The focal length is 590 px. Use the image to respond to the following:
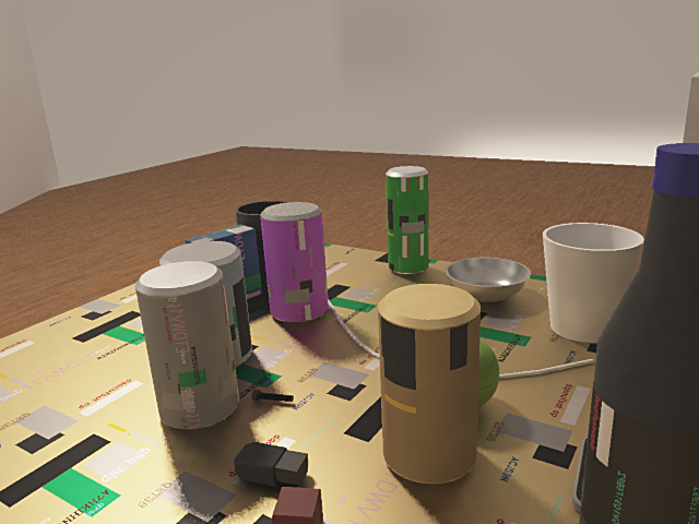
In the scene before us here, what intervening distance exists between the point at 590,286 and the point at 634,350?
300mm

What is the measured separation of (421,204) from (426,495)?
1.350ft

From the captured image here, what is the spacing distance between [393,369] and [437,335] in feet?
0.13

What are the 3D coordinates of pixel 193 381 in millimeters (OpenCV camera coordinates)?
(-119, 91, 446)

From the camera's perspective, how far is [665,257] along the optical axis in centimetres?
24.7

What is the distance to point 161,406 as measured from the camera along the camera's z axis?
463mm

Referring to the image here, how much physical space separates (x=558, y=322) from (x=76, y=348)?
1.616 feet

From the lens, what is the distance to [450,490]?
0.39m

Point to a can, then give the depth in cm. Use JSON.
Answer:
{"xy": [295, 261], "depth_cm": 61.1}

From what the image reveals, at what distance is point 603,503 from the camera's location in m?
0.29

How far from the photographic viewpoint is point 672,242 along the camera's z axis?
244mm

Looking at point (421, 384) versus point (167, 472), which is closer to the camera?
point (421, 384)

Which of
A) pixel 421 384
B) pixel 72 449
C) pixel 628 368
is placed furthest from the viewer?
pixel 72 449

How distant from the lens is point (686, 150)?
0.785ft

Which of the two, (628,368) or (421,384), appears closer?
(628,368)

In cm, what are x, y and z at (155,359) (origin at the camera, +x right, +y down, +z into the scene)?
(-14.8, 7.5, 44.5)

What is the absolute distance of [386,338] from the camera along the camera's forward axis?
371 mm

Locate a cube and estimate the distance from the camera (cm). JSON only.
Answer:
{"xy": [298, 507], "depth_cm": 34.5}

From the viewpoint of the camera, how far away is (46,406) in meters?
0.51
